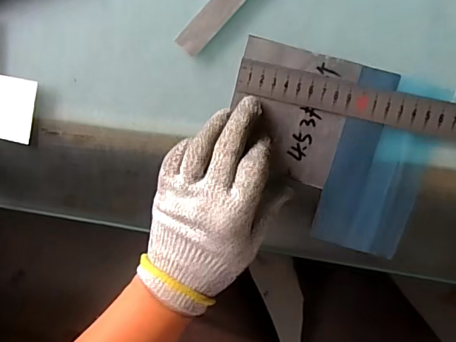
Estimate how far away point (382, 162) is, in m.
0.35
